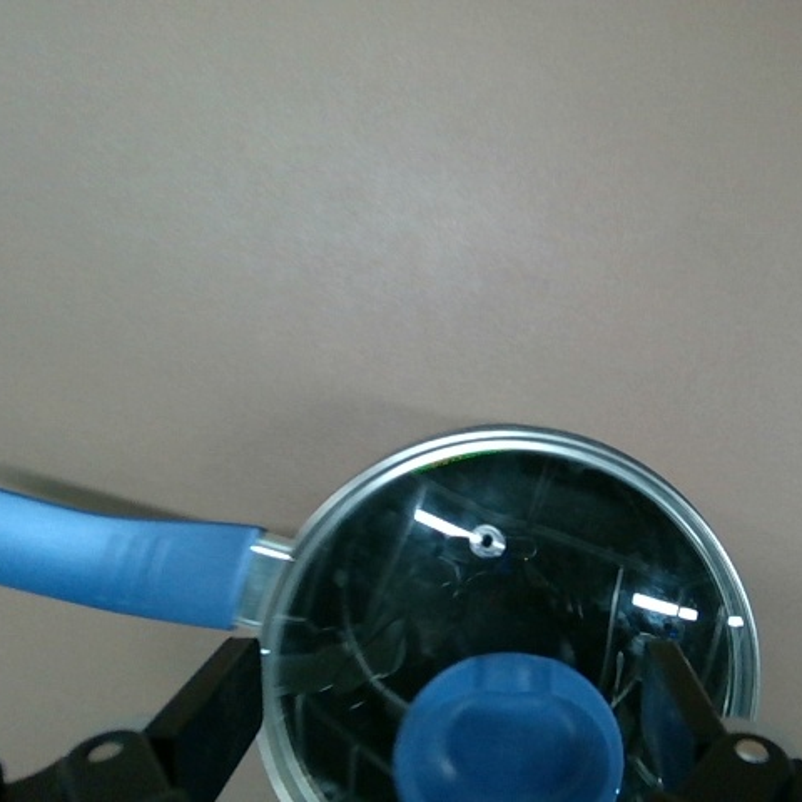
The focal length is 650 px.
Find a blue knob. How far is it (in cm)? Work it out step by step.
Pixel: (507, 742)
Opposite edges: (400, 726), (617, 726)
Apparent size = 617 - 400 = 217 px
Actual size ≈ 5.4 cm
Distance = focal length * actual size / apparent size = 650 * 5.4 / 217 = 16.2 cm
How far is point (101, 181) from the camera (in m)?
0.293
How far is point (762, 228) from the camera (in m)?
0.297
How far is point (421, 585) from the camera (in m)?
0.205
